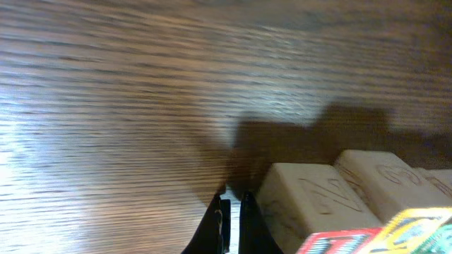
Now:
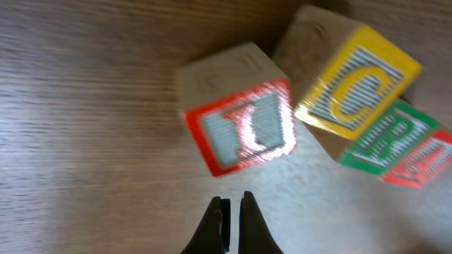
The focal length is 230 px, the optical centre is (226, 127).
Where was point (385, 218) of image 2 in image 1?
out of view
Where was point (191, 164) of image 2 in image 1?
hidden
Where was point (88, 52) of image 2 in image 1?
[185, 160]
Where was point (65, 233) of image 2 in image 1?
out of view
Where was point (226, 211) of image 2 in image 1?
on the gripper
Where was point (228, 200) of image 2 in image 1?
on the gripper
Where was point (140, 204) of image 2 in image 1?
out of view
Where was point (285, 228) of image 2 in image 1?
out of view
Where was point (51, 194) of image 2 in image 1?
out of view
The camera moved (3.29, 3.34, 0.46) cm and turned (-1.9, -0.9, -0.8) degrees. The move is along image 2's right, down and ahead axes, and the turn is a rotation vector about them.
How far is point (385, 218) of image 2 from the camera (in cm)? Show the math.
Match in image 1: out of view, so can't triangulate
Estimated depth ≈ 19.4 cm
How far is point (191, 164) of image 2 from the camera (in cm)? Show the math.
Match in image 1: hidden, so can't triangulate
Estimated depth ≈ 11.5 cm
